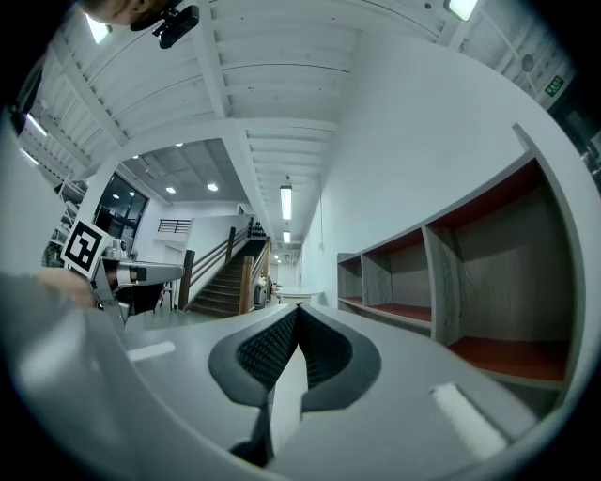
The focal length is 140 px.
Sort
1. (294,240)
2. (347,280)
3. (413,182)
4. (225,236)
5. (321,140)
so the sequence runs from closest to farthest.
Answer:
(413,182), (347,280), (321,140), (225,236), (294,240)

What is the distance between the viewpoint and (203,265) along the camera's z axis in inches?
115.20

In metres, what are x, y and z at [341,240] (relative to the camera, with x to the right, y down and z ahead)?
(0.332, 0.031, 1.175)

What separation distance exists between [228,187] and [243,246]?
2945mm

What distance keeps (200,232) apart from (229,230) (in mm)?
1583

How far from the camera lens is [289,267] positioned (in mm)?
6751

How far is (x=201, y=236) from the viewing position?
3054mm

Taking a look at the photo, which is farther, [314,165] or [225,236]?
[225,236]

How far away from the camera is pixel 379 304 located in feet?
1.571

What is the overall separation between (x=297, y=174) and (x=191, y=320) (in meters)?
3.042

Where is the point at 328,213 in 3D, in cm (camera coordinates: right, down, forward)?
(31.0, -27.1, 166.2)

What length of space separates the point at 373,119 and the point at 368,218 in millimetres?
585

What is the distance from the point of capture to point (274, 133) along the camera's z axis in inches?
61.94

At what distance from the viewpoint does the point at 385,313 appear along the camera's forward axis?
14.19 inches

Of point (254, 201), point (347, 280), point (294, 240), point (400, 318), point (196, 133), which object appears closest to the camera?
point (400, 318)

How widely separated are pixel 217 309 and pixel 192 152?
5.270m

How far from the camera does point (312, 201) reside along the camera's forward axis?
290.1 centimetres

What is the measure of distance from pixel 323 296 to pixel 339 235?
831mm

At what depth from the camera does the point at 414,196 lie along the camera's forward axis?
0.416 metres

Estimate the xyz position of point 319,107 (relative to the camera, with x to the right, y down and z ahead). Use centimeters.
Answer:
(18.7, -138.0, 120.0)

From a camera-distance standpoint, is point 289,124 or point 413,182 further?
point 289,124

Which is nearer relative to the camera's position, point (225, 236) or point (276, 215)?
point (276, 215)

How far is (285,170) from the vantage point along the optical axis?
2.200 meters
